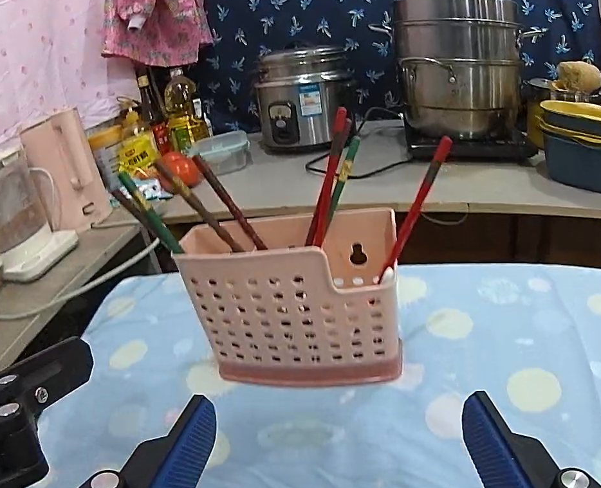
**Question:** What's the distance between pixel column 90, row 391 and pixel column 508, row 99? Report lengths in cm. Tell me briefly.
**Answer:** Straight line: 88.5 centimetres.

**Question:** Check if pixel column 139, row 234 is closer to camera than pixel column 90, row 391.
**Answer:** nope

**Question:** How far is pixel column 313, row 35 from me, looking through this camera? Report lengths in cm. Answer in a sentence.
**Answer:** The depth is 106.4 centimetres.

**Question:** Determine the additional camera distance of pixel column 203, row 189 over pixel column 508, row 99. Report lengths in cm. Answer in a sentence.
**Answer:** Pixel column 203, row 189 is farther by 14.7 centimetres.

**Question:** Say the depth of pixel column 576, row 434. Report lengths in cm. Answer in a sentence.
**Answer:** I'd estimate 23.8 centimetres.

